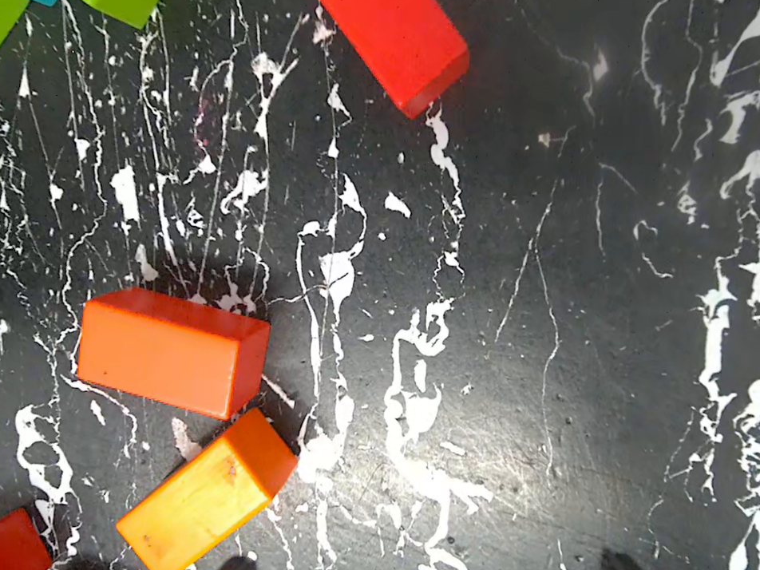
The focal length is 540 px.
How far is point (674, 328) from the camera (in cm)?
20.4
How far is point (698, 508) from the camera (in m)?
0.212
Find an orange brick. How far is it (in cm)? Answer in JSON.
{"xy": [222, 488], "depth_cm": 20.0}
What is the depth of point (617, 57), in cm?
19.3
